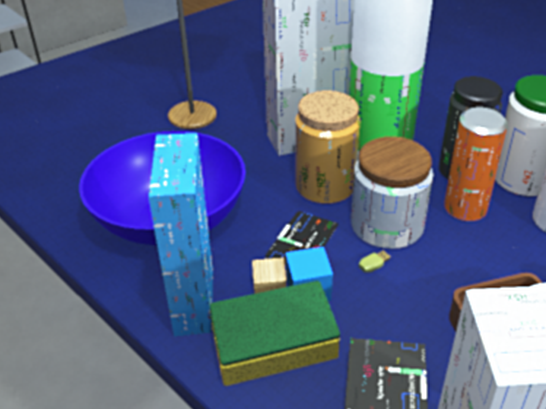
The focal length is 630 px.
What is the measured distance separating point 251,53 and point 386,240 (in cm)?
51.4

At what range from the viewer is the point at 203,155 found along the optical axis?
0.789 metres

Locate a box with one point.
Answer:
(386, 395)

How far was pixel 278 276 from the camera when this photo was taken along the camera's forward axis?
0.640m

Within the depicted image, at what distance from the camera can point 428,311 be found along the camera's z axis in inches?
25.09

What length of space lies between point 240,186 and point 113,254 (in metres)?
0.155

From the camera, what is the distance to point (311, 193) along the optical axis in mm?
761

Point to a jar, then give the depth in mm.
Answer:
[326,146], 709 mm

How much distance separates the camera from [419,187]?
657mm

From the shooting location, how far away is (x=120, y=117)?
0.928 metres

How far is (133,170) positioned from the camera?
78.4 cm

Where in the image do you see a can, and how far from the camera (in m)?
(475, 162), 0.679 m

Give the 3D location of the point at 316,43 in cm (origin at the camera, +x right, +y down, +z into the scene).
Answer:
(5.2, -19.7, 75.8)

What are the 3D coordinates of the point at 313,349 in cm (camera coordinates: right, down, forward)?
(3.7, 13.2, 58.0)

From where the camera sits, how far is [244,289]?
0.671m

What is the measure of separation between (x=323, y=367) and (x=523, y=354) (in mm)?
261
